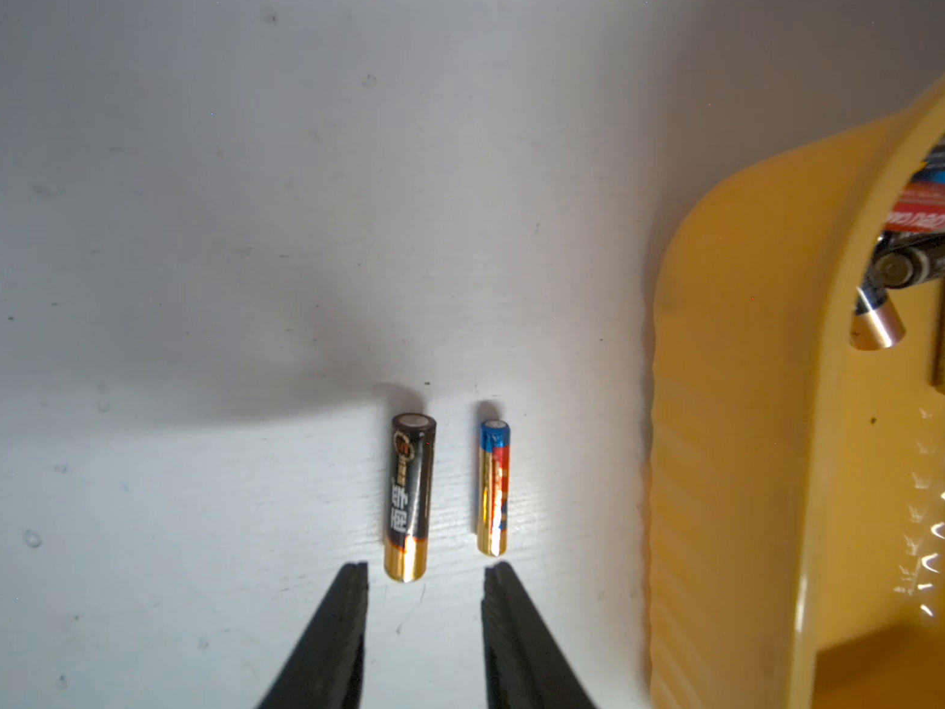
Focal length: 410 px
Give the pixel coordinates of a black-gold battery. -> (411, 503)
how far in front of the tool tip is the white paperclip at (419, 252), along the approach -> The camera can't see the white paperclip from here.
